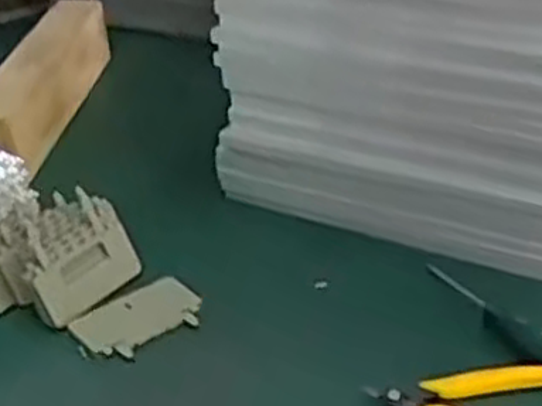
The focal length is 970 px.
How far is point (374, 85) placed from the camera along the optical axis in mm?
657

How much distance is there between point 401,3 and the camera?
632 mm

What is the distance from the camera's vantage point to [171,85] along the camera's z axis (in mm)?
1006

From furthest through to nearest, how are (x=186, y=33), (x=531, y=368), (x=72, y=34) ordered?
(x=186, y=33) > (x=72, y=34) > (x=531, y=368)

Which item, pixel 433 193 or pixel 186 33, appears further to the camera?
pixel 186 33

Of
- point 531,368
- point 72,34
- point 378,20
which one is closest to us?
point 531,368

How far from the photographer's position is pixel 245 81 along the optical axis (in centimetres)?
71.8

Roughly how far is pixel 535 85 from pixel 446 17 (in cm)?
7.1

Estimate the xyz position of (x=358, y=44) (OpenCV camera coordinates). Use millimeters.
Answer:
(58, -102, 641)

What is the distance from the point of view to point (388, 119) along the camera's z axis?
669 millimetres

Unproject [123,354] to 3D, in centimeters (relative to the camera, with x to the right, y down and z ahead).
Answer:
(-9.6, 9.9, 63.1)

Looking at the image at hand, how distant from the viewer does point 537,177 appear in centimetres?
64.0

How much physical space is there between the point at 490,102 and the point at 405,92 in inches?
2.30

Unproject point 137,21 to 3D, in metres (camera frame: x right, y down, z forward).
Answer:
(-0.147, -0.200, 1.110)

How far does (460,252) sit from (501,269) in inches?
1.29

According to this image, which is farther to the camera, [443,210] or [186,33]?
[186,33]

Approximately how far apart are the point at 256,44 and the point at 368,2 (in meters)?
0.092

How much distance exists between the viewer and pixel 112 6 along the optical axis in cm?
111.7

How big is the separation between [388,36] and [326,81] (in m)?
0.061

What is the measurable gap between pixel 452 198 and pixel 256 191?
16.6 centimetres

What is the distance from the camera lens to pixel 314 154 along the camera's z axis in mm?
720

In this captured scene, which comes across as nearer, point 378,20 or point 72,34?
point 378,20

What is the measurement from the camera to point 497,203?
0.665 meters
